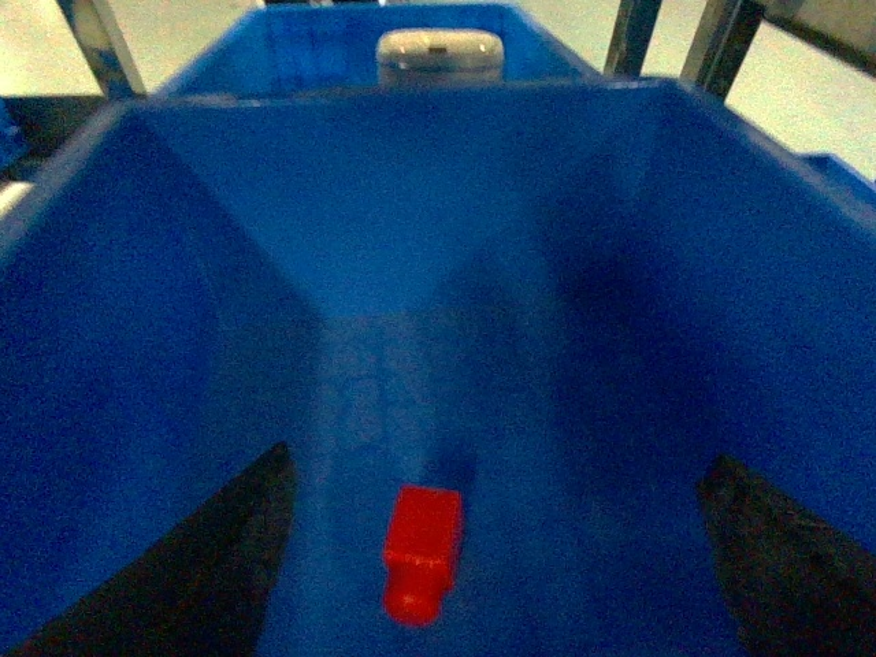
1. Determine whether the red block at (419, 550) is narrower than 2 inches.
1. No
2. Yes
2
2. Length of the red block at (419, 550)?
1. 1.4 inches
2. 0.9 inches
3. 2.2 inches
3
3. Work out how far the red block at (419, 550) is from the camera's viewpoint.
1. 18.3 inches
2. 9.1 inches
2
